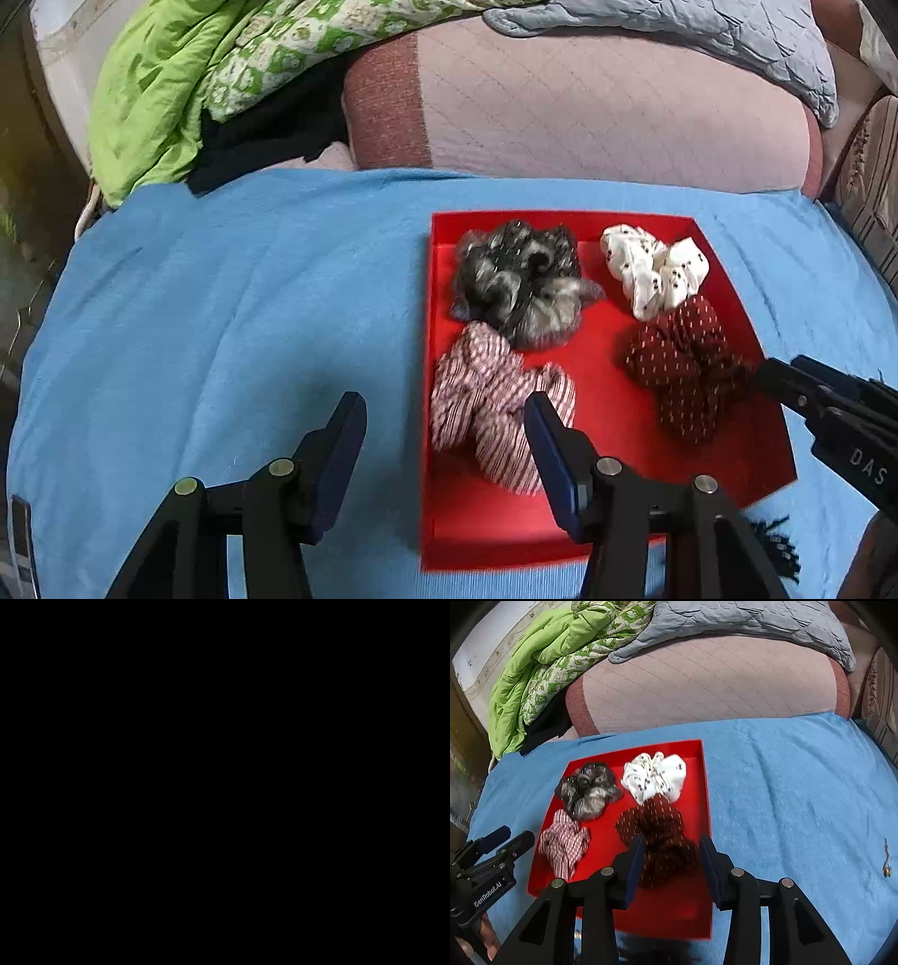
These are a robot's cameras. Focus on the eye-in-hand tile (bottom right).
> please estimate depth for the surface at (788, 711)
295mm.
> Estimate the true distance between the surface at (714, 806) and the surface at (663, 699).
247mm.
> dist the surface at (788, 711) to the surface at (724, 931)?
427mm.
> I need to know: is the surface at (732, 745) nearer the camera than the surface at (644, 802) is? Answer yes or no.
No.
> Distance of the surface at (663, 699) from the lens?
317mm.
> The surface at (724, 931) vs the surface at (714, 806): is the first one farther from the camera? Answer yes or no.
No.
